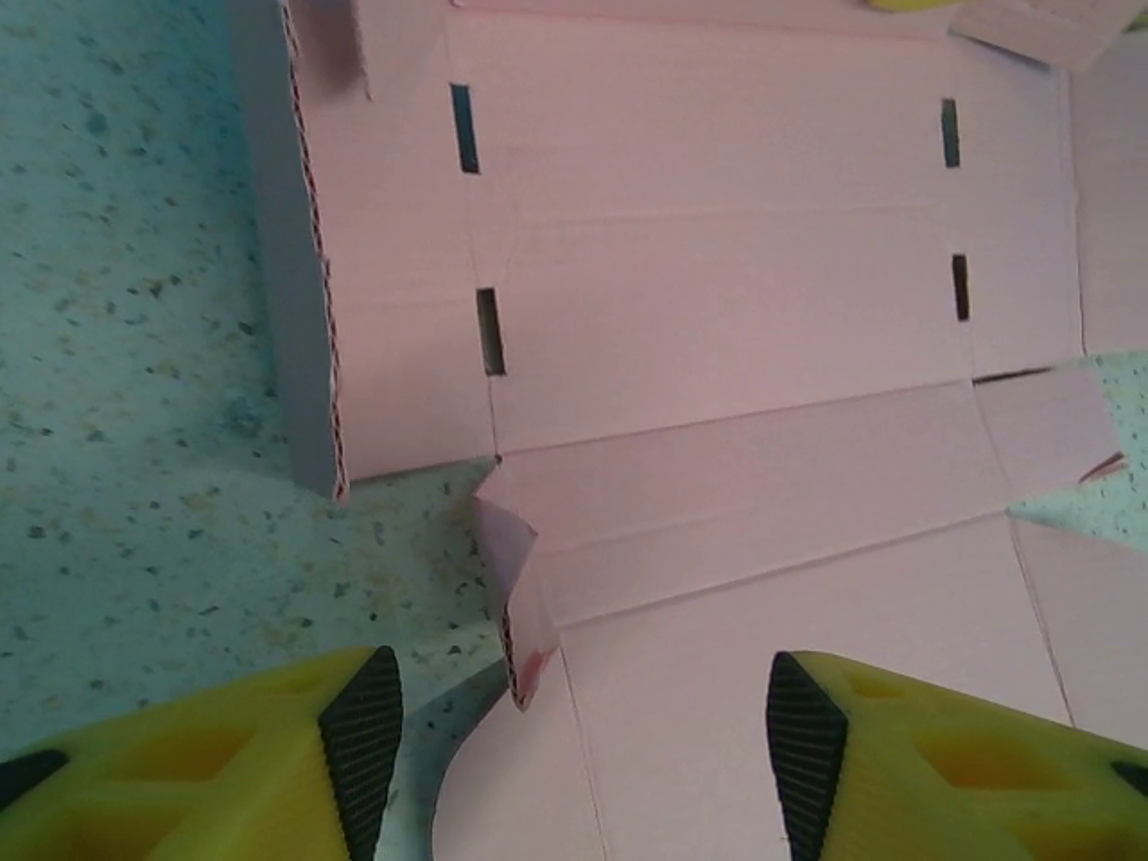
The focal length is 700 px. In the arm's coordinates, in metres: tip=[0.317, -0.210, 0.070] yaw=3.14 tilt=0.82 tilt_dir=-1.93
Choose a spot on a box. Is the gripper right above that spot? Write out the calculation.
Box: at (691, 259)
Going straight down, the gripper lands at: (485, 666)
Error right in the image: about 0.046 m
Error up in the image: about 0.097 m
Image right, in the arm's axes = (cos(yaw), sin(yaw)) = (cos(3.14), sin(3.14)) = (-1.000, 0.002)
Image up, in the arm's axes = (-sin(yaw), cos(yaw)) = (-0.002, -1.000)
Move = error right * image right + error up * image up = 0.046 * (-1.000, 0.002) + 0.097 * (-0.002, -1.000) = (-0.046, -0.097) m
New position = tip + move = (0.317, -0.210) + (-0.046, -0.097) = (0.271, -0.307) m
Length of the move = sqrt((-0.046)^2 + (-0.097)^2) = 0.107 m
Lined up (within 0.02 m)? 0.107 >= 0.02, so no
